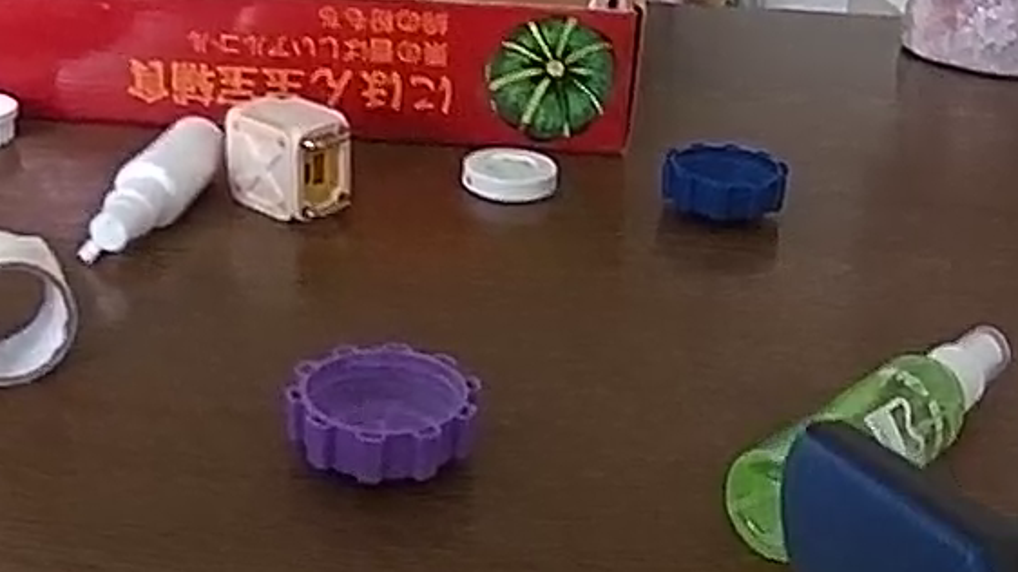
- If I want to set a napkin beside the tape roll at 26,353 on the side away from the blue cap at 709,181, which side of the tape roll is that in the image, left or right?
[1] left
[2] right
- [1] left
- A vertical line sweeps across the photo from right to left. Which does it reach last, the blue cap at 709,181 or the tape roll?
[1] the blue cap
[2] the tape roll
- [2] the tape roll
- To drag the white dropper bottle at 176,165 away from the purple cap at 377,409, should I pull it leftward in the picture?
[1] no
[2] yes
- [2] yes
